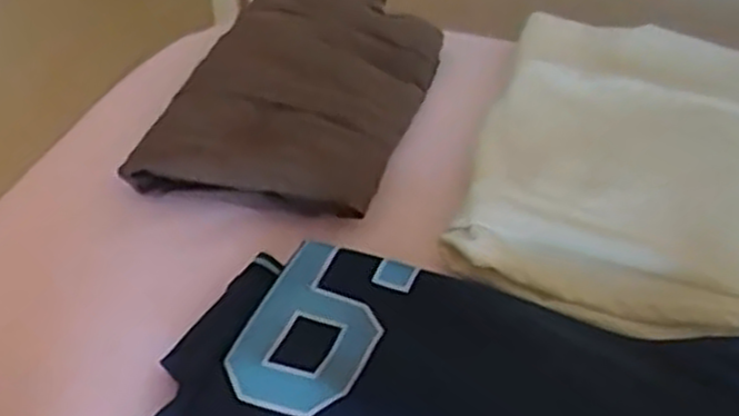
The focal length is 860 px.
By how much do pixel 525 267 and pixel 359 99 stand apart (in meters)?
0.16

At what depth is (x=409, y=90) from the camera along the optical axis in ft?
1.92

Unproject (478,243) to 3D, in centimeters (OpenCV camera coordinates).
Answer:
(5.8, 1.9, 45.6)

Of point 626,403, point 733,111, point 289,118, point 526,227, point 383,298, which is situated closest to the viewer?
point 626,403

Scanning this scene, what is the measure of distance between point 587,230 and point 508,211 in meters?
0.04

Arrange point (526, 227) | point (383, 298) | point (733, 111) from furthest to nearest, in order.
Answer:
point (733, 111)
point (526, 227)
point (383, 298)

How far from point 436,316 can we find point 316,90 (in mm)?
192

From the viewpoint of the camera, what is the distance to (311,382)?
1.210 feet

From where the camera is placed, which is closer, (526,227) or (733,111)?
(526,227)

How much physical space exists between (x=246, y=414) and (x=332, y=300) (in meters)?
0.07

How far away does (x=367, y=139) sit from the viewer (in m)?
0.52

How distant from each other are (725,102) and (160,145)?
0.38 m

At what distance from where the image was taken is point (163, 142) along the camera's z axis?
1.652 feet

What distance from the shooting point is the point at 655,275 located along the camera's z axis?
1.463 feet

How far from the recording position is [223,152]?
0.50 m

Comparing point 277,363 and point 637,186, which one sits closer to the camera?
point 277,363

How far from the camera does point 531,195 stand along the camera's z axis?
0.48 metres

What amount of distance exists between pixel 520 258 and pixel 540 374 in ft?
0.26

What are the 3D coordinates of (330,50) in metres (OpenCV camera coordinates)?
(-0.026, -0.106, 0.578)

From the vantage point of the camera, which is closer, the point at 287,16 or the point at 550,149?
the point at 550,149

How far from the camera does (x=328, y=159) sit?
50.0 centimetres

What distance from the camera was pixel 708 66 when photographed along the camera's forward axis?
0.62m

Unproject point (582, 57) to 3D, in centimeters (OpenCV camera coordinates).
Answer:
(15.7, -11.1, 62.9)
